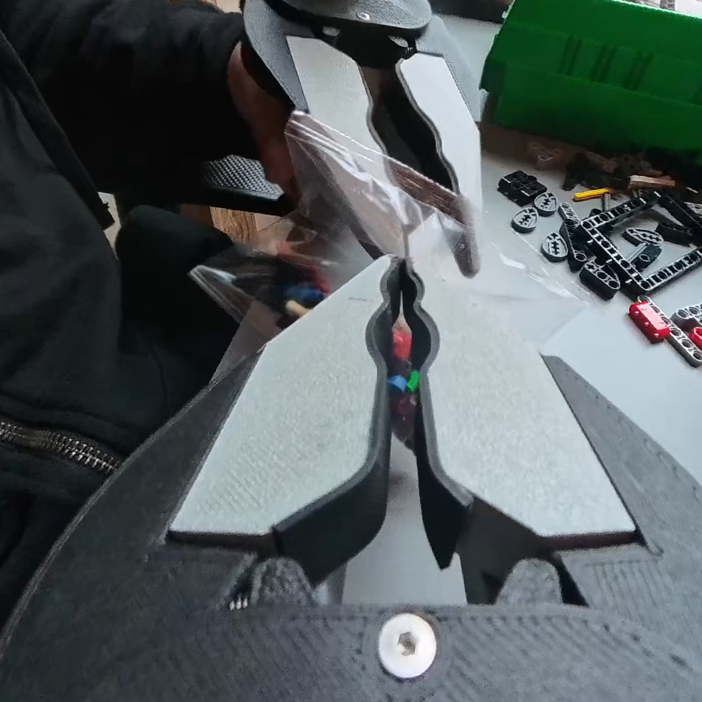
please estimate depth for pixel (102, 559)
Answer:
6.7 centimeters
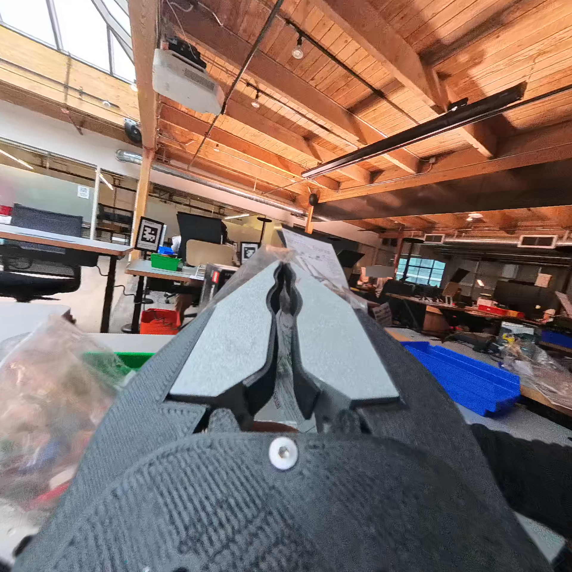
please estimate depth for pixel (346, 13)
Answer:
212.8 centimeters
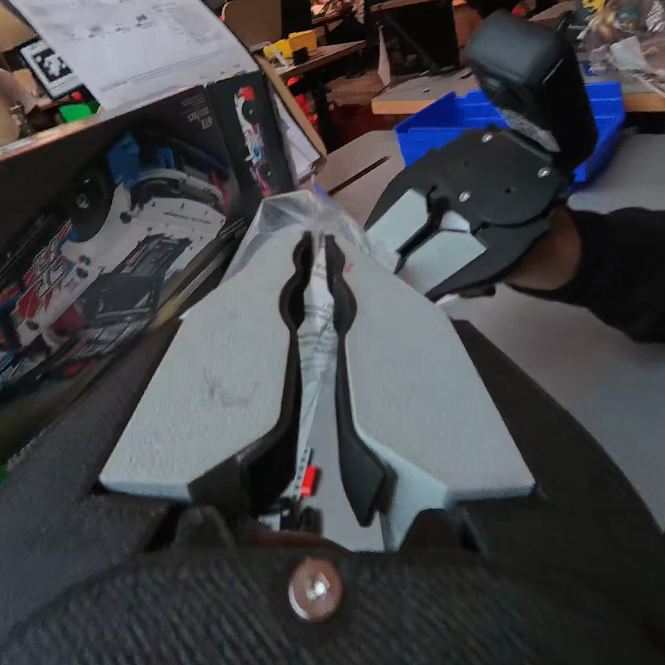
please estimate depth for pixel (328, 331)
Answer:
16.4 centimeters
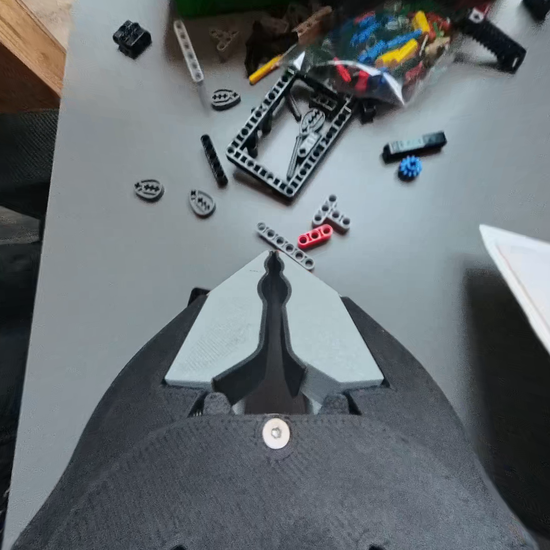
please estimate depth for pixel (339, 6)
Answer:
17.5 centimeters
